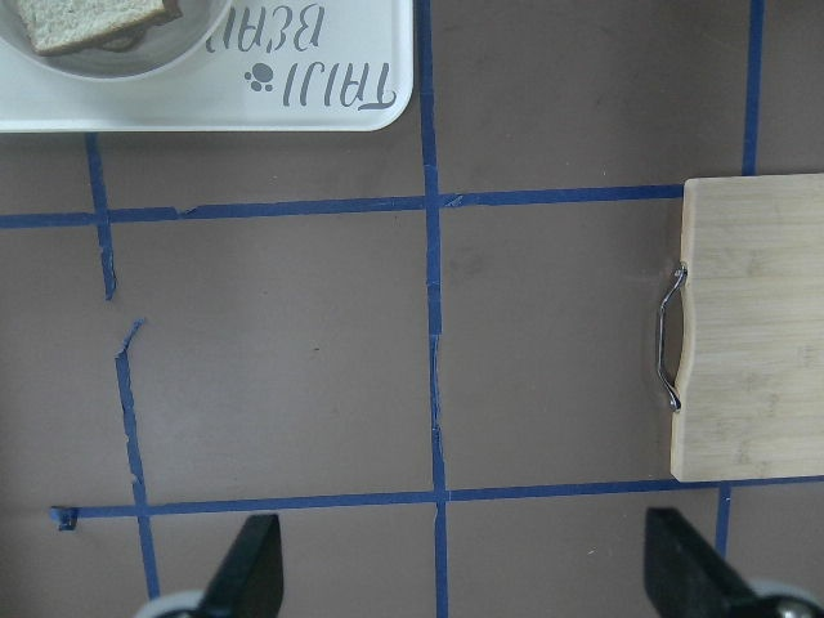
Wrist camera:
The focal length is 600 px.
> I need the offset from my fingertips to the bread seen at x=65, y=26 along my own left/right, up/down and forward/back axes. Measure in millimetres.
left: 240 millimetres, up: 215 millimetres and forward: 250 millimetres
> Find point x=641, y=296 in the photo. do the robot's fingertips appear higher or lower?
lower
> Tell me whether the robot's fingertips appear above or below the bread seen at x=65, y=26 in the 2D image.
below
